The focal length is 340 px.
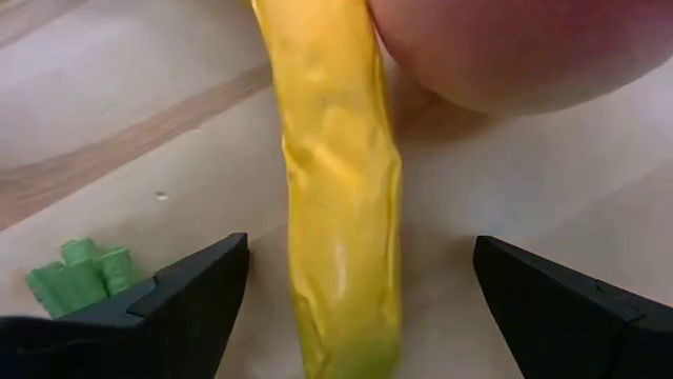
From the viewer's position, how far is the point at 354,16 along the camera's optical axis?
0.083 metres

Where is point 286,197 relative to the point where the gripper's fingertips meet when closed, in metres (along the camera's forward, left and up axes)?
(0.001, 0.027, 0.017)

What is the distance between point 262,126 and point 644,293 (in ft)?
0.436

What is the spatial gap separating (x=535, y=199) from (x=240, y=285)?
95 millimetres

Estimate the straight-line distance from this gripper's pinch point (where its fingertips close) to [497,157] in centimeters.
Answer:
5.1

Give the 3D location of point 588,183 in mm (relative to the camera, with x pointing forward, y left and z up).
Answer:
(110, -81, 3)

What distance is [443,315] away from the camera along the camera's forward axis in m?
0.107

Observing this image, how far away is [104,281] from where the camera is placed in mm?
103

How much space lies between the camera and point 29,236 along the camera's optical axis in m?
0.110

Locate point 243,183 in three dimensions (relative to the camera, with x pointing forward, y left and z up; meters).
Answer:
(0.111, 0.031, 0.003)

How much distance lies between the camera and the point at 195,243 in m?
0.109

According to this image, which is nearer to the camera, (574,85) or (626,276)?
(574,85)

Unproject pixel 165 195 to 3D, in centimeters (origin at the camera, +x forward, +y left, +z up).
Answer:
(11.1, 5.7, -0.1)

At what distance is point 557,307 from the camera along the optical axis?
0.072m

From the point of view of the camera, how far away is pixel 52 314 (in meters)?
0.100

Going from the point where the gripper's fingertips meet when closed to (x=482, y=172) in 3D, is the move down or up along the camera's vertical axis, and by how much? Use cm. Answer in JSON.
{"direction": "up", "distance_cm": 2.6}

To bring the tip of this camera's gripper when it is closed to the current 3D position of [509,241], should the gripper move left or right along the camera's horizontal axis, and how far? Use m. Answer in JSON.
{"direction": "right", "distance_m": 0.044}

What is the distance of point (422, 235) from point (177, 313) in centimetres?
7.3

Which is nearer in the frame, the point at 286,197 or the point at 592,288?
the point at 592,288

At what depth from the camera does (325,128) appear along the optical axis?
0.082m

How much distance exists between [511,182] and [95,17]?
150 mm

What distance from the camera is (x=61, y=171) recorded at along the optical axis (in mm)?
112

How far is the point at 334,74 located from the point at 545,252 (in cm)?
8.6

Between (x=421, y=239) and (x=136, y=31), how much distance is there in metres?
0.118
